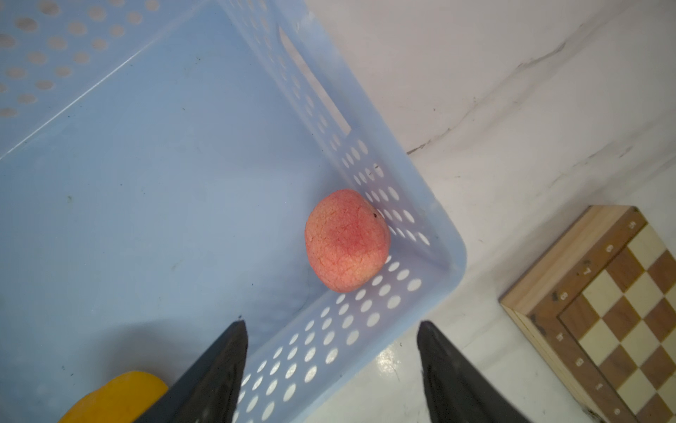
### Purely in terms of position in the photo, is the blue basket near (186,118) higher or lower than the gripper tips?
higher

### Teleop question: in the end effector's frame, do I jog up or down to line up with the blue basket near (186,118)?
up

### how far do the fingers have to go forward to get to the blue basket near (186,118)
123 mm

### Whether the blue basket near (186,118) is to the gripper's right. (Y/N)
N

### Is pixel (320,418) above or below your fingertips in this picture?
below

